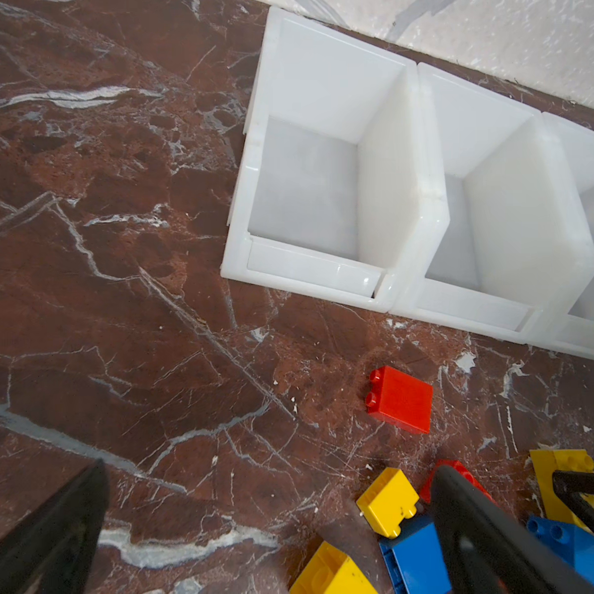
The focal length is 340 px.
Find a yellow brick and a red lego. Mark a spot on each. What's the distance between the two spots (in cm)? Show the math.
Yellow brick: pixel (389, 500), depth: about 20.3 cm
Red lego: pixel (399, 397), depth: about 22.9 cm
Offset in the image plane: about 5.4 cm
Depth offset = 22.9 - 20.3 = 2.6 cm
Distance = sqrt(offset in the image plane^2 + depth offset^2) = sqrt(5.4^2 + 2.6^2) = 6.0 cm
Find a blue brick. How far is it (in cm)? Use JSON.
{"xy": [580, 549], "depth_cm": 20.6}
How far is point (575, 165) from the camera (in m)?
0.317
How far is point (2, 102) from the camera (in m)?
0.247
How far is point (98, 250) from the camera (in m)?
0.227
